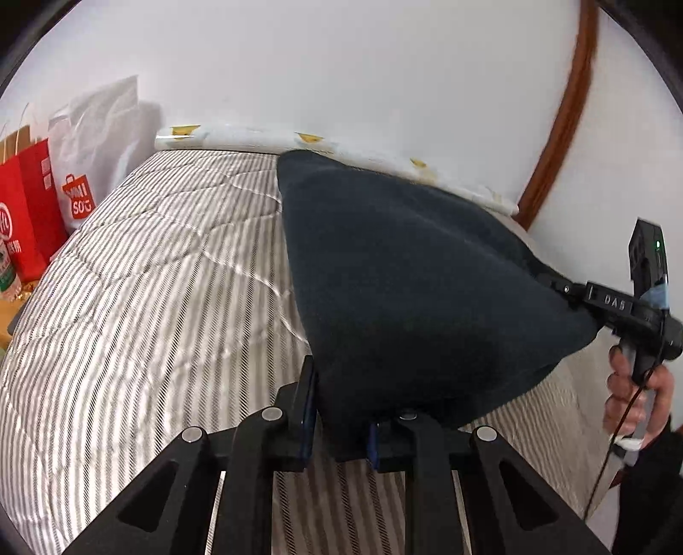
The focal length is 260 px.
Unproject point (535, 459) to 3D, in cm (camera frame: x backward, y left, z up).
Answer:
(-12.1, -14.3, -11.8)

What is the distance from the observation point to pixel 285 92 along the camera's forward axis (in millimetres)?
392

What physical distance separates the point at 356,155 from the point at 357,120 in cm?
8.8

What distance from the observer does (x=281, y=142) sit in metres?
0.419

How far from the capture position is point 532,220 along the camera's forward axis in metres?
0.645

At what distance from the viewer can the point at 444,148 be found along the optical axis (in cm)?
52.5

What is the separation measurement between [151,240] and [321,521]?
239mm

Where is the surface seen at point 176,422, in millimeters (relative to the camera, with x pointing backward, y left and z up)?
(-97, 76, -60)

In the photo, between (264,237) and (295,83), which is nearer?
(264,237)

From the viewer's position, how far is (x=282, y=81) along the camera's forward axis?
0.375 metres

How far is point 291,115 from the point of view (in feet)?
1.406

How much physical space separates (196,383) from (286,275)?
0.342ft

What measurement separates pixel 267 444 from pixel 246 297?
116 mm

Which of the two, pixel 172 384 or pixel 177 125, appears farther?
pixel 177 125

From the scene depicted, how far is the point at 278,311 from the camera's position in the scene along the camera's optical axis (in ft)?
0.540

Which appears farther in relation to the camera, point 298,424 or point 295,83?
point 295,83

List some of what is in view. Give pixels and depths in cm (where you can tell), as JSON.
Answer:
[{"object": "patterned roll", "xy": [238, 136], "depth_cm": 39.3}, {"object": "striped bed", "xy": [162, 273], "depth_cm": 16.3}, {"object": "dark navy garment", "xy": [410, 290]}]

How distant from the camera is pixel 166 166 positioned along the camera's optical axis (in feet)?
1.021
